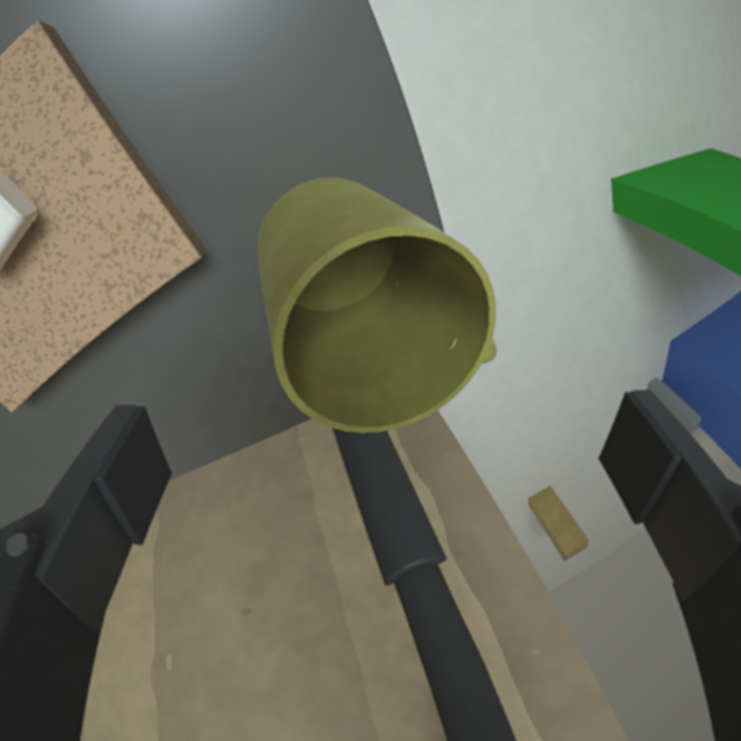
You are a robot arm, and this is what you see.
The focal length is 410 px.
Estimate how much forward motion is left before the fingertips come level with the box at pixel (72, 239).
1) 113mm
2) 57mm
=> 1
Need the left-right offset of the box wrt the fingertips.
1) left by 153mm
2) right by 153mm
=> 1
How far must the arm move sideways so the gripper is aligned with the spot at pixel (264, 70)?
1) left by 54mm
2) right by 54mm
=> 1
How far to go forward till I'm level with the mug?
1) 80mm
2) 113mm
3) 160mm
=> 3
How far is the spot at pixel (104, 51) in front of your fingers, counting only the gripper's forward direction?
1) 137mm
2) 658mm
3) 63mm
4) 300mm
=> 1
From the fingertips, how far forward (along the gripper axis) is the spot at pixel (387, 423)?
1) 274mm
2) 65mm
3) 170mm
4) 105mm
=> 2
